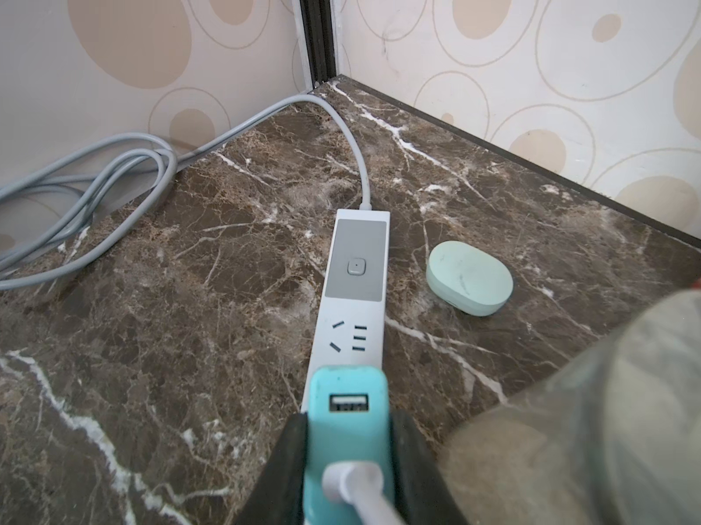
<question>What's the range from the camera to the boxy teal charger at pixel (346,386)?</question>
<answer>9.2 centimeters</answer>
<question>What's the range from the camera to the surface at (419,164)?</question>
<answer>30.9 centimeters</answer>
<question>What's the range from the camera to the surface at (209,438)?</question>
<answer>18.4 centimeters</answer>
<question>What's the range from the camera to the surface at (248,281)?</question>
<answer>24.3 centimeters</answer>
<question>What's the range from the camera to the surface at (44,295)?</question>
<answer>24.6 centimeters</answer>
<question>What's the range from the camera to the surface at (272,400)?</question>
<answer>19.4 centimeters</answer>
